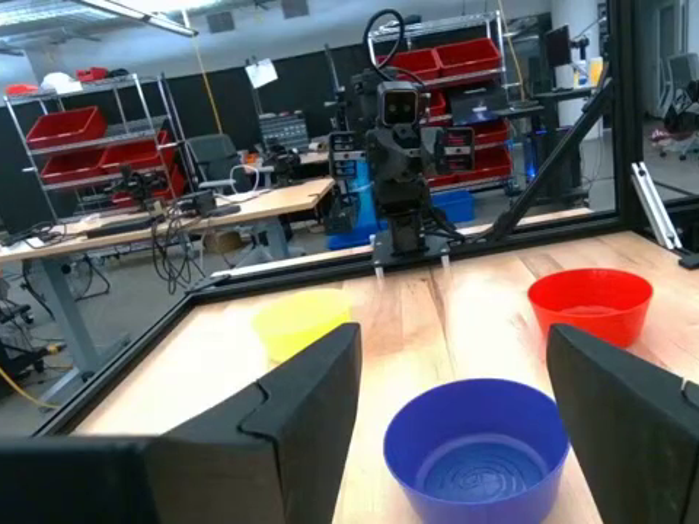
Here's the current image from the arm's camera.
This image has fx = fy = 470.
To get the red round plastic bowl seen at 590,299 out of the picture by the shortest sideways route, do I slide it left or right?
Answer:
right
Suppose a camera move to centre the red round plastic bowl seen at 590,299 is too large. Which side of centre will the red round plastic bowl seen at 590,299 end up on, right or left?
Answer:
left
